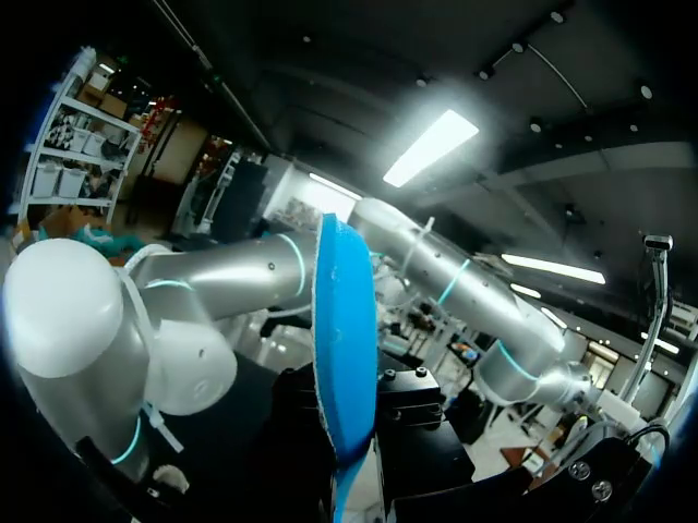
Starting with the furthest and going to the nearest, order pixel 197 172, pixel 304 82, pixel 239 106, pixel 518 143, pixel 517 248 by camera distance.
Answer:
pixel 517 248
pixel 197 172
pixel 239 106
pixel 304 82
pixel 518 143

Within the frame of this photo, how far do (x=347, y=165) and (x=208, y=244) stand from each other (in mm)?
3646

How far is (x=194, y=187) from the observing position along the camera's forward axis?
3.302 m

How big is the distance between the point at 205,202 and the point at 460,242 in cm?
517.0

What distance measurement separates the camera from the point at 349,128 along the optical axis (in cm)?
317.7

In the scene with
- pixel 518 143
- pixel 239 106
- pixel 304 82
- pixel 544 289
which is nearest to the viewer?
pixel 518 143

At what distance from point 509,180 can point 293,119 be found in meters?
3.707

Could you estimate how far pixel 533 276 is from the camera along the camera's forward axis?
13.979 ft

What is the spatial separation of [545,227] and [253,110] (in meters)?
5.089

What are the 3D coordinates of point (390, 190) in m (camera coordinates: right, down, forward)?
(0.730, -1.597, 4.535)

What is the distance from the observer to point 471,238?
4.597 metres

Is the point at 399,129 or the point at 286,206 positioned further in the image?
the point at 286,206

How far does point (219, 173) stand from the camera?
3.461 metres

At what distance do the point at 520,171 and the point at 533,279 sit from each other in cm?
390.8

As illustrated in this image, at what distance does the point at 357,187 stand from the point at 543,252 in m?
3.964

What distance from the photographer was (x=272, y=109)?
322.5cm

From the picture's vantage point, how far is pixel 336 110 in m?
2.847

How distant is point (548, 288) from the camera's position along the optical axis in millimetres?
4265

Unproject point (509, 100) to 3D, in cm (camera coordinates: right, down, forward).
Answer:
(136.6, -147.9, 128.2)

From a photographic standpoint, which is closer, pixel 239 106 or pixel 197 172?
pixel 239 106

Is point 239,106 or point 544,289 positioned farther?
point 544,289

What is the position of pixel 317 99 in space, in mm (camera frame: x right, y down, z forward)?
(-561, -2503, 2737)

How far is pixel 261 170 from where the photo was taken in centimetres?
173.0
